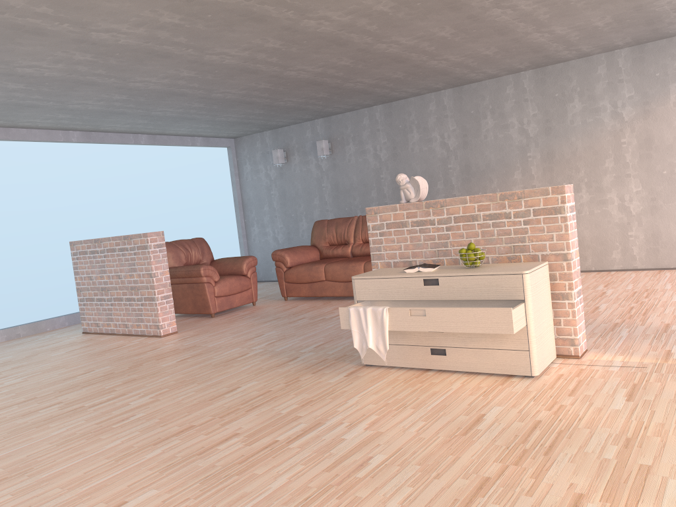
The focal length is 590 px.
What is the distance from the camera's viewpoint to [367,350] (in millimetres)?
3891

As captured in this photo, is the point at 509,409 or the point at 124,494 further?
the point at 509,409

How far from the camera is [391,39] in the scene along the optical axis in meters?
5.06

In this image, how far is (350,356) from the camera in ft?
14.0

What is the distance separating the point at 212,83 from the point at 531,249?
12.3ft

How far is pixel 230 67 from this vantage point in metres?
5.35

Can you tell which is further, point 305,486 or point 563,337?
point 563,337

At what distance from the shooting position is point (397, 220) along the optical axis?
4.16m

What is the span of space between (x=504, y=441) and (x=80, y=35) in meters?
3.76

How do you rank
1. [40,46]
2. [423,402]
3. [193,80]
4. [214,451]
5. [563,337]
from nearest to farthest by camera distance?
[214,451] → [423,402] → [563,337] → [40,46] → [193,80]

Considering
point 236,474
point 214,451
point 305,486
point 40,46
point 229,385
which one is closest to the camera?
point 305,486

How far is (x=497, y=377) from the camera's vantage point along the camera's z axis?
338cm

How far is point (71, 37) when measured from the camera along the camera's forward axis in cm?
409

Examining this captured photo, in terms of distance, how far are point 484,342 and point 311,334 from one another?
2098mm

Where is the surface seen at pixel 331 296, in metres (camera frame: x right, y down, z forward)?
(-0.07, 0.52, 6.99)

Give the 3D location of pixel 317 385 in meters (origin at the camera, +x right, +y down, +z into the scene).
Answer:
(-0.12, 0.82, 3.62)

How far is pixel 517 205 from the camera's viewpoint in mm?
3656

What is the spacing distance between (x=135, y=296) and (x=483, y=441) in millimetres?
4451

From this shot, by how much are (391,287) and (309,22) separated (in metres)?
2.11

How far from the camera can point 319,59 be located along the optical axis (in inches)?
214

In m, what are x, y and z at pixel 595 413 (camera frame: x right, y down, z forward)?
(1.18, 0.74, 2.69)

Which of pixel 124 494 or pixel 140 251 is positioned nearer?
pixel 124 494

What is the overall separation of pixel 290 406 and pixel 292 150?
6.47 m
